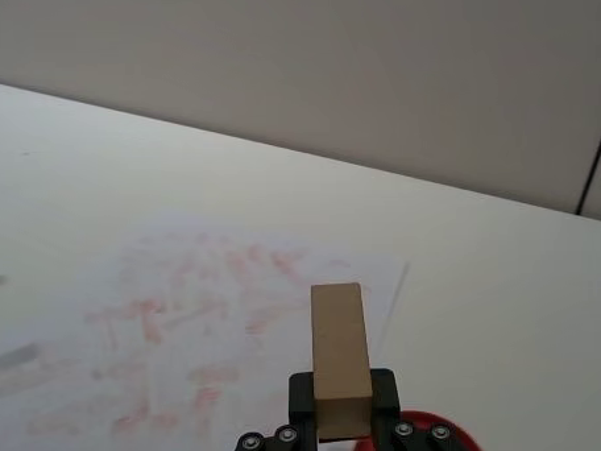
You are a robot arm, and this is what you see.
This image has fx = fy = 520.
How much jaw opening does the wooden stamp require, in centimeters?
1.8 centimeters
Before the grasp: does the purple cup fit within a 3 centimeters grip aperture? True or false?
Not visible
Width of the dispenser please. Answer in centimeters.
Not in the image
